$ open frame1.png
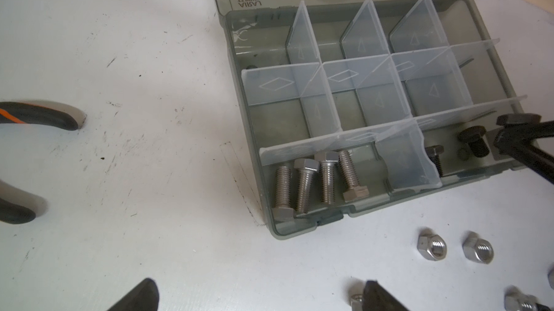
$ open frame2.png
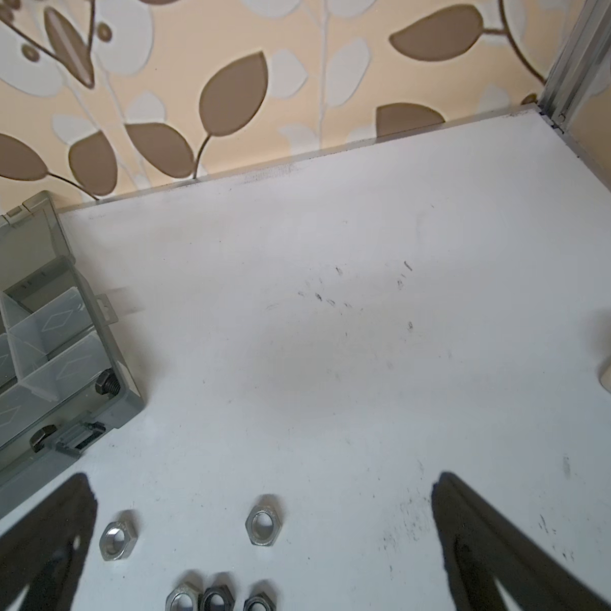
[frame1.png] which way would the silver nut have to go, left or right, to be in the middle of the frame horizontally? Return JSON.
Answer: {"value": "left"}
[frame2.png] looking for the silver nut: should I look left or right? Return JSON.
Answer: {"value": "left"}
